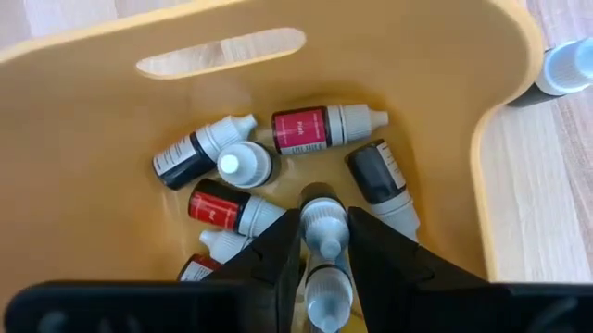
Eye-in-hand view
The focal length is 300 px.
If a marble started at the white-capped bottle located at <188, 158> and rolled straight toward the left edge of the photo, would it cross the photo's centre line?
no
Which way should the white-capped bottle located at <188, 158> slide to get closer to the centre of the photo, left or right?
right
